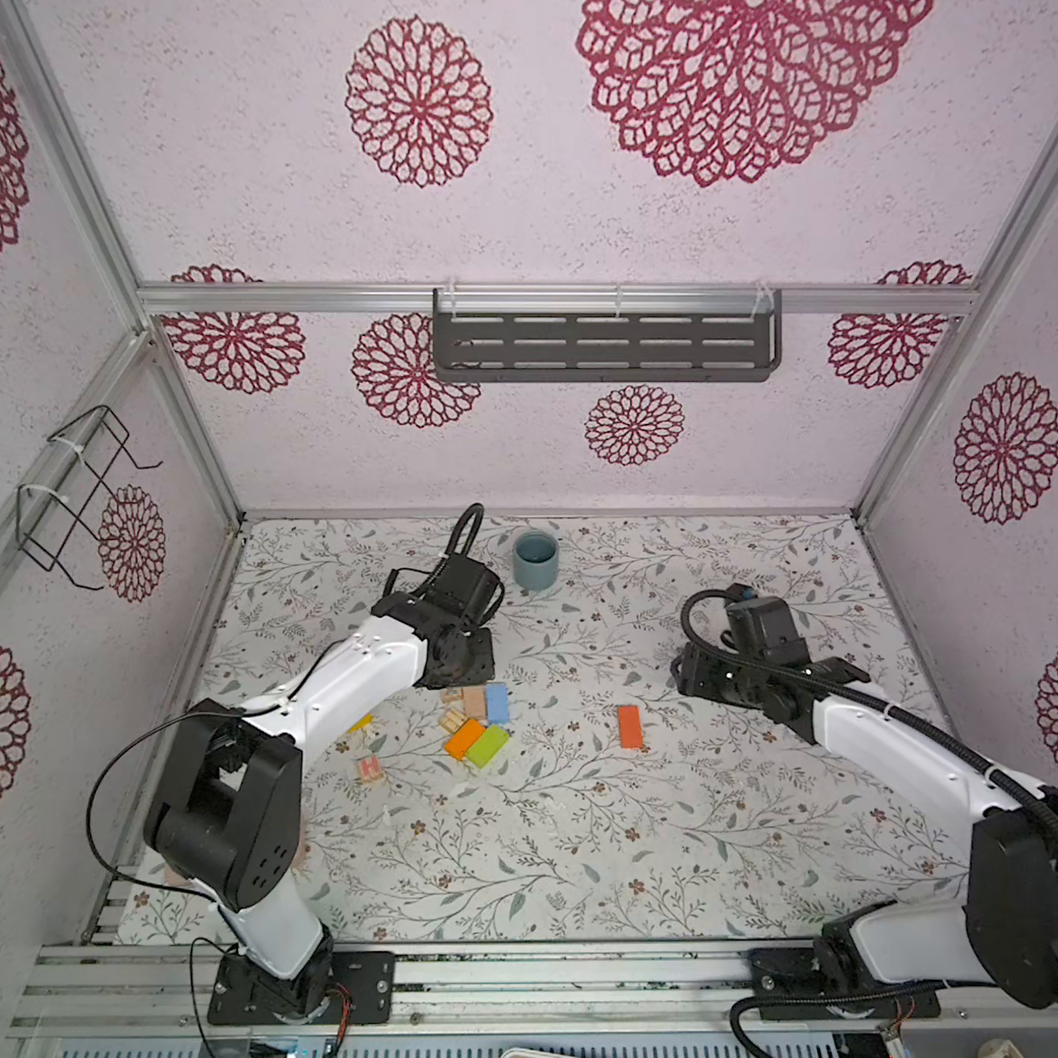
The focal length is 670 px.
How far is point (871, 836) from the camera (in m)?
0.870
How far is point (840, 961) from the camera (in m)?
0.665
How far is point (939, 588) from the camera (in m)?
1.090
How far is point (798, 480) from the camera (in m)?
1.240
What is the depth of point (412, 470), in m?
1.215
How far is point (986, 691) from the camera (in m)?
0.970
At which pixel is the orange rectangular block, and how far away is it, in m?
(469, 733), 0.956 m
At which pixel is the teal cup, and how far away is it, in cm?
(535, 566), 110.4 cm
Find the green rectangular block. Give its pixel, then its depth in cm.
(483, 751), 93.6 cm
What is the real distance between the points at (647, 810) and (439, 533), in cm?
60.0
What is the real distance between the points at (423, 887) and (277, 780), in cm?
45.4
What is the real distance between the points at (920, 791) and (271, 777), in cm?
48.3
